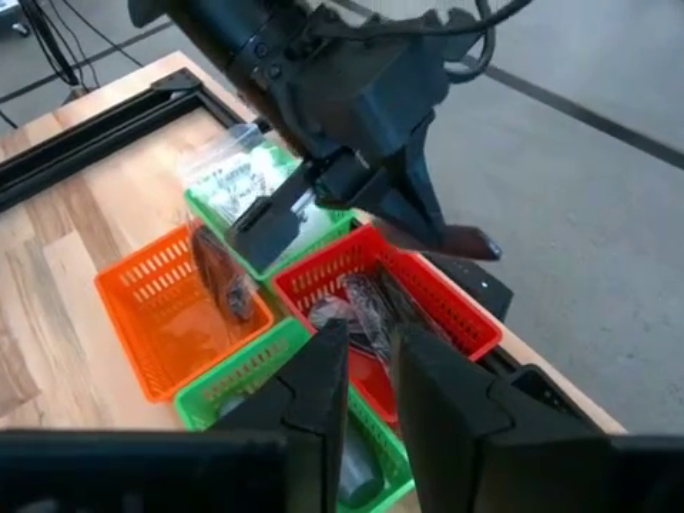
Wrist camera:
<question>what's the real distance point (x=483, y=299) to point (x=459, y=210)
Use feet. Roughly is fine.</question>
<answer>About 3 feet.</answer>
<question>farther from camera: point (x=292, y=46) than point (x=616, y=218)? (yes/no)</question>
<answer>No.</answer>
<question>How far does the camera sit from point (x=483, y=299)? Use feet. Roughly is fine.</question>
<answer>About 3 feet.</answer>
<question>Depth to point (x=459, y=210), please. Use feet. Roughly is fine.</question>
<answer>About 5 feet.</answer>
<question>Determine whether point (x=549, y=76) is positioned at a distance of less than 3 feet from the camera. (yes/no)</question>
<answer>No.</answer>
